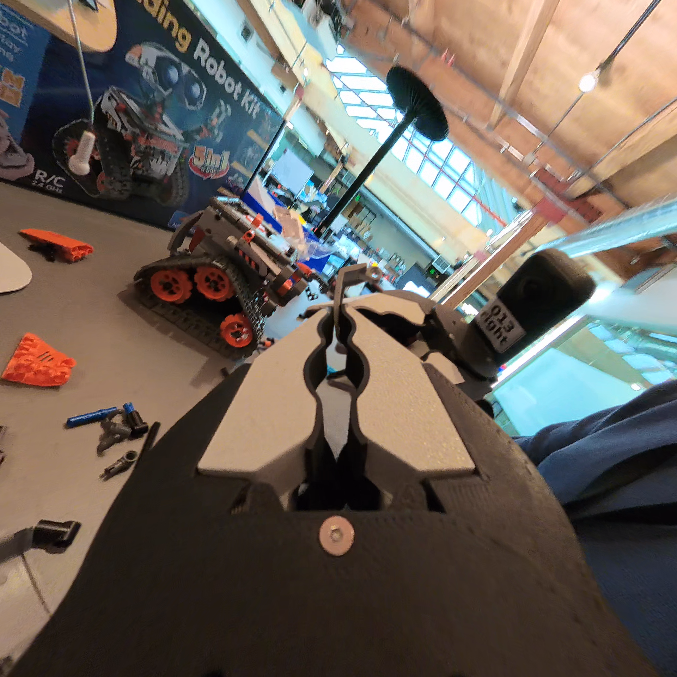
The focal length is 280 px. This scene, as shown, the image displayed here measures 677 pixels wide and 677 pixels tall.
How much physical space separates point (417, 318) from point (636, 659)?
183mm

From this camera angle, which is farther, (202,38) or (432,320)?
(202,38)

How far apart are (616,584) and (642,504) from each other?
2.85 inches

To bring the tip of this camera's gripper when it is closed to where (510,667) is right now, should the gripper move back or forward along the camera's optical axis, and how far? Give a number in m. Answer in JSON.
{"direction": "back", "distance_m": 0.115}

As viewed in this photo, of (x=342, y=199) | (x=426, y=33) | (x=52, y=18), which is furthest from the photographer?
(x=426, y=33)

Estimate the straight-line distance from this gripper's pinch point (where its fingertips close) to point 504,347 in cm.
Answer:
15.4

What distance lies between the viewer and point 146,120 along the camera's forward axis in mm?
305

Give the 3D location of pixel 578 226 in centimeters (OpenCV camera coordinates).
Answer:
(285.4, -133.0, 337.3)

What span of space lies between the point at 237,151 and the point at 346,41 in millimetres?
4807

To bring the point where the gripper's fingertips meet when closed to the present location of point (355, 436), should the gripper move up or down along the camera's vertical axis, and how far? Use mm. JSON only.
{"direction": "down", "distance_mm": 40}

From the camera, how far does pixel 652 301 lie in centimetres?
276.4

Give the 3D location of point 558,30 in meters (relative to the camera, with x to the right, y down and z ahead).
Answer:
(1.792, -2.514, 2.315)

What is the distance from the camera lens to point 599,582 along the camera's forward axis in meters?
0.191

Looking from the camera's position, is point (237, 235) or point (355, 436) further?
point (237, 235)

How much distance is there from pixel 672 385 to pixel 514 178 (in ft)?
13.911

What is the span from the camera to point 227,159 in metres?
0.403

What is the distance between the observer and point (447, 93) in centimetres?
341.0

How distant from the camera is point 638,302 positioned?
2.900 metres

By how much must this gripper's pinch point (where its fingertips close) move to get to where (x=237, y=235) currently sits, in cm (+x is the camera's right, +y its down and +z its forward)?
(-9.9, -8.6, 12.6)

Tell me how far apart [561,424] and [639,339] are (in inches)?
168.27

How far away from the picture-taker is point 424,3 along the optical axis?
290.4 cm

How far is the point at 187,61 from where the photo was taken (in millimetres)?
295

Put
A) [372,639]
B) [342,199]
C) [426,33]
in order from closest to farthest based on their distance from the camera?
1. [372,639]
2. [342,199]
3. [426,33]

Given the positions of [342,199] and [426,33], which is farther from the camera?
[426,33]

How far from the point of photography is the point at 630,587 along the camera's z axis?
0.585ft

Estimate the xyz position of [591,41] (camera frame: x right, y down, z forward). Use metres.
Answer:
(1.962, -2.306, 2.202)

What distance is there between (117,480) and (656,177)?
4.276m
